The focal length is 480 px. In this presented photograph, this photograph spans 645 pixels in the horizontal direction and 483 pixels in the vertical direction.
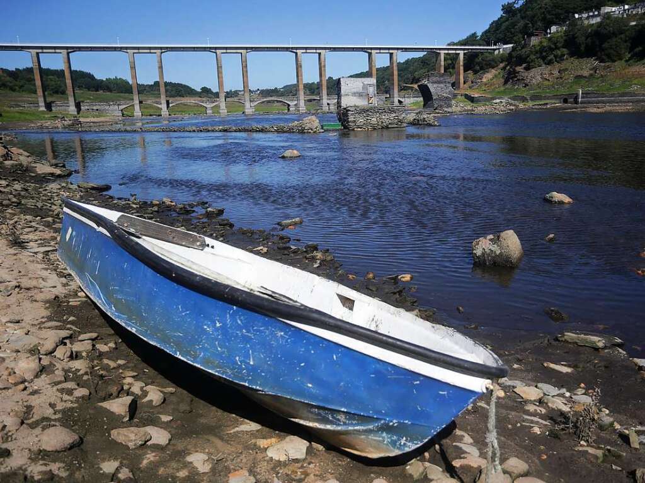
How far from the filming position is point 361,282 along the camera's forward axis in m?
8.21

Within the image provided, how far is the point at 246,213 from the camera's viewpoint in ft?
45.8

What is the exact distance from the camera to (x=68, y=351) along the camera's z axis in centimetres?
506

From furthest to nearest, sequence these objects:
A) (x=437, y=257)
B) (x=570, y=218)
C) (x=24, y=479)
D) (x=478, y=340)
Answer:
1. (x=570, y=218)
2. (x=437, y=257)
3. (x=478, y=340)
4. (x=24, y=479)

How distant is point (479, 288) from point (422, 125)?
4329 centimetres

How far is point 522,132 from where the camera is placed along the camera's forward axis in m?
38.0

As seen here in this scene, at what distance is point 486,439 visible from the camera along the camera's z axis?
404 cm

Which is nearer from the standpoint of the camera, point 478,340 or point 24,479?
point 24,479

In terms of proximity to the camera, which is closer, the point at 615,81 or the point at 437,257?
the point at 437,257

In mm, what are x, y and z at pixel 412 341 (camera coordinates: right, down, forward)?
(827, 916, 4363)

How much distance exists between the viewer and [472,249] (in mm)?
9406

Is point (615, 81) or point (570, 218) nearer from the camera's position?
point (570, 218)

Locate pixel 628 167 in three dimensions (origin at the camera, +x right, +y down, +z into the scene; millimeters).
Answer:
(12614, -3060, 19641)

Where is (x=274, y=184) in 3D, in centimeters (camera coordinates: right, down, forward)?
(-190, -229, 1906)

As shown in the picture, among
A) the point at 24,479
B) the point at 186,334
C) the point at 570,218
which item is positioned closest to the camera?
the point at 24,479

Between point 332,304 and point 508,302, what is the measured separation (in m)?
3.57

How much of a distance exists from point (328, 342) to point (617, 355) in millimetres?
4130

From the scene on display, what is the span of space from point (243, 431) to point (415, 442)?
152 centimetres

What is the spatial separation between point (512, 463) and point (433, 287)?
437 cm

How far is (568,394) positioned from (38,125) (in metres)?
76.4

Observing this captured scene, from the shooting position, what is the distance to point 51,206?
13.5m

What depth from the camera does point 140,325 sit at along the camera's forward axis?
4832mm

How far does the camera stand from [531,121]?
48.6 meters
